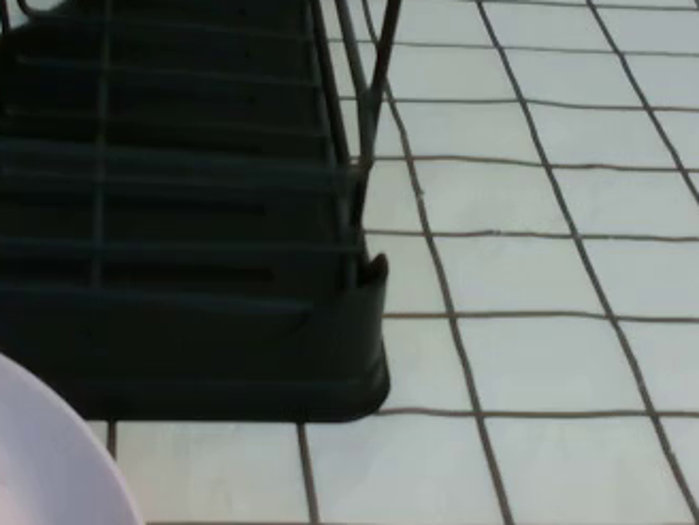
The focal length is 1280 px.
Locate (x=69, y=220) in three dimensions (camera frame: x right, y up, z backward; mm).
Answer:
(-81, 12, -371)

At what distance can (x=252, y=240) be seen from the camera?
1.237ft

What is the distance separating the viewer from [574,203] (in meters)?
0.439

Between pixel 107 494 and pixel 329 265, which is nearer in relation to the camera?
pixel 107 494

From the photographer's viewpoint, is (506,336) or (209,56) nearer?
(506,336)

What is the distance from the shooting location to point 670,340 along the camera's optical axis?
0.391 metres

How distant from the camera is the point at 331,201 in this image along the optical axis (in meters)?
0.390

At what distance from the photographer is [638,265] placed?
416mm

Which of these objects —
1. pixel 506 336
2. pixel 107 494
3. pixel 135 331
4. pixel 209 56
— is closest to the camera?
pixel 107 494

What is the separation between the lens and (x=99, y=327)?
32.9cm

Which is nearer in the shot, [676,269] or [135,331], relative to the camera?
[135,331]

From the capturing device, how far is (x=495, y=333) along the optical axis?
38.2 centimetres

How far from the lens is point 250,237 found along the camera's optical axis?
0.378 meters

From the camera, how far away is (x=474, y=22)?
525 millimetres

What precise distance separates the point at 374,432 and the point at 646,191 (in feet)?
0.520

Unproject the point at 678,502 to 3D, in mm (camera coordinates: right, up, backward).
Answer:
(86, -63, -342)

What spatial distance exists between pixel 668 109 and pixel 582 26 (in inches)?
2.37

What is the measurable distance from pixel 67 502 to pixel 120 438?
0.135ft

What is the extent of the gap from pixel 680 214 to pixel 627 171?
0.026 metres

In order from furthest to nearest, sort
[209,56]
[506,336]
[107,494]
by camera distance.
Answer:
[209,56]
[506,336]
[107,494]

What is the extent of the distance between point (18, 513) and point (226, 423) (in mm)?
65

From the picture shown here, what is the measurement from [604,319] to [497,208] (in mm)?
59

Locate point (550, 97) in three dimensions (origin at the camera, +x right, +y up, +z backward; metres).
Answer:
(0.075, 0.062, -0.488)
